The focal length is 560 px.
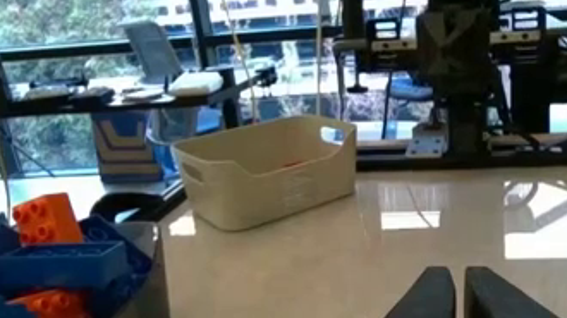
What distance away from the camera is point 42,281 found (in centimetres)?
36.7

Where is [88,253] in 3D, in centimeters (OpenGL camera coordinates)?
(-12.1, -6.1, -37.6)

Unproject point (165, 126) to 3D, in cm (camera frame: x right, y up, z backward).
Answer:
(-64.6, 17.8, -335.5)

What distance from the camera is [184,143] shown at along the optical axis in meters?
0.692

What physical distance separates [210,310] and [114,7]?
12.261 feet

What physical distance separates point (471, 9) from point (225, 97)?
1751 millimetres

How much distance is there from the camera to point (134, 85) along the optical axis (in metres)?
2.545

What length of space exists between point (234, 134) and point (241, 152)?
2.3cm

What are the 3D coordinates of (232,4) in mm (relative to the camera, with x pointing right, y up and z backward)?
(-298, 968, -3703)

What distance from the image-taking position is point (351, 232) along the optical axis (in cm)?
57.2

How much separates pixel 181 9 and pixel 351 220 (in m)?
3.423

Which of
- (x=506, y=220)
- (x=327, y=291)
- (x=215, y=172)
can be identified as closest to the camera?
(x=327, y=291)

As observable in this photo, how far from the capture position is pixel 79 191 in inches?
153.76

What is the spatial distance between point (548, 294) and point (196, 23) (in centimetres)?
359.9

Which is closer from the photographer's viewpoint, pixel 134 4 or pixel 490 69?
pixel 490 69

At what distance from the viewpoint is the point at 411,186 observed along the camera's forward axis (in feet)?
2.243

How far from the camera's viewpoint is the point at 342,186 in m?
0.670

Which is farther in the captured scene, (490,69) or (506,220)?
(490,69)

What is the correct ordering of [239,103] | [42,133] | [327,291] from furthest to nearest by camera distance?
[42,133] → [239,103] → [327,291]

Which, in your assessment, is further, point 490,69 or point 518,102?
point 518,102

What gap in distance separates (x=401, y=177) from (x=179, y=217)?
0.917 feet

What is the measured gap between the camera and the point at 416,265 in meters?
0.483

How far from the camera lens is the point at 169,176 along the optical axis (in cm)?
396.9
